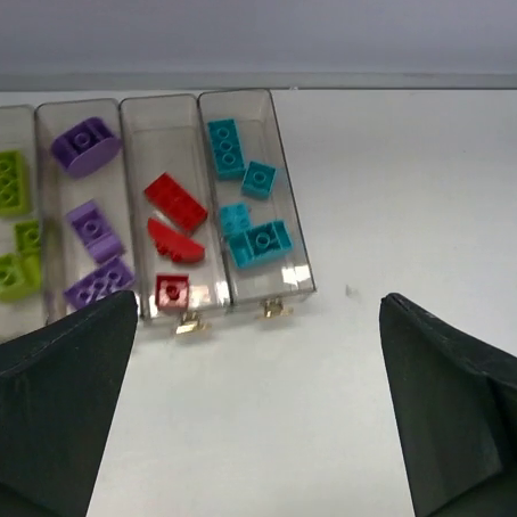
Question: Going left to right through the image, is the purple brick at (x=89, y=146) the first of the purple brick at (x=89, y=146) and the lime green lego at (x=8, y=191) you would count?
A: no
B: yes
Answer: A

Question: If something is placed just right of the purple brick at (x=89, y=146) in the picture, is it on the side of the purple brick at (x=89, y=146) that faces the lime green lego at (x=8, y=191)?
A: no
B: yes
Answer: A

